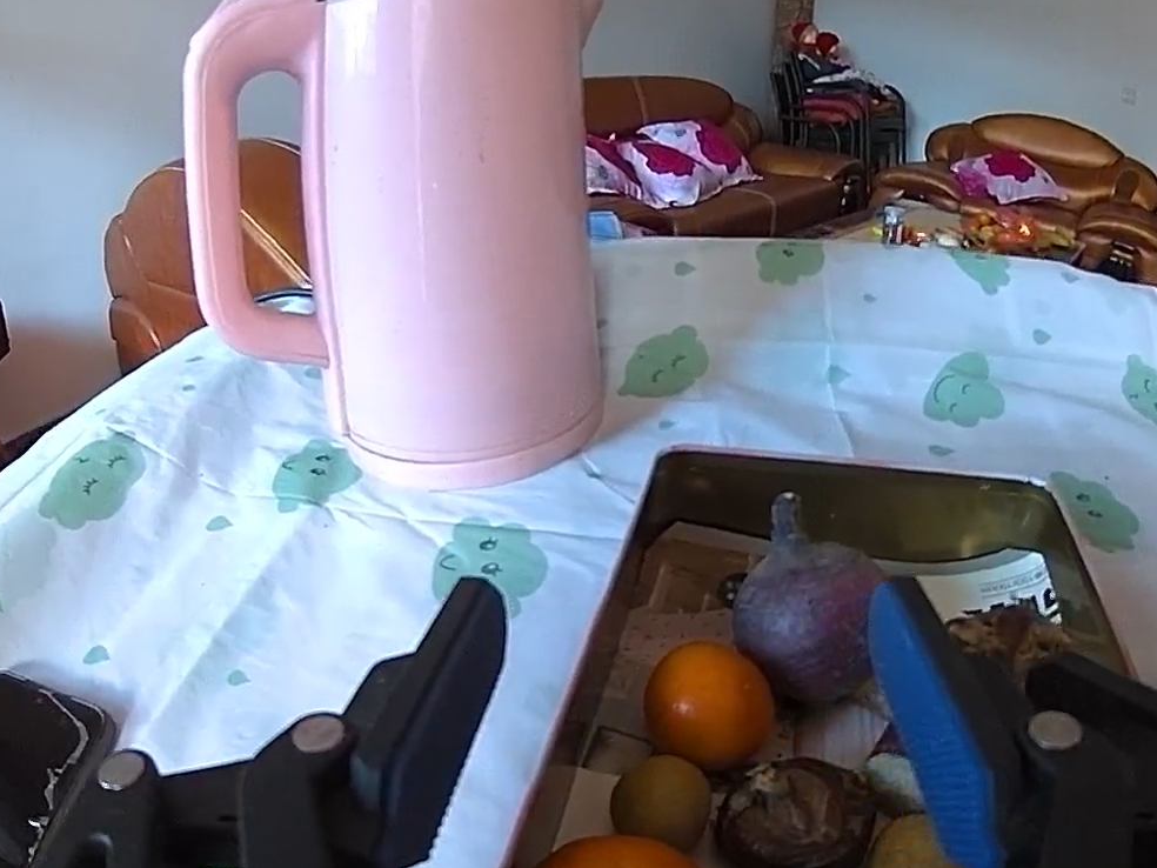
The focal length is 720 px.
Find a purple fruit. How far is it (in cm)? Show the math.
Location: (800, 619)
Edge pixels: (779, 694), (839, 545)
Size in the image = sqrt((839 - 779)^2 + (694 - 545)^2) = 161 px
Actual size: about 4.6 cm
Distance = focal length * actual size / size in the image = 720 * 4.6 / 161 = 20.6 cm
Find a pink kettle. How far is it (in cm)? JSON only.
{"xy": [454, 338], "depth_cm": 29.0}
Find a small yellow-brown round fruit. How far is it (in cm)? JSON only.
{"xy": [662, 799], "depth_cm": 15.5}
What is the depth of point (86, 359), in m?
1.639
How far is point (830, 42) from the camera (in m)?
3.913
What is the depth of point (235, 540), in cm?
25.9
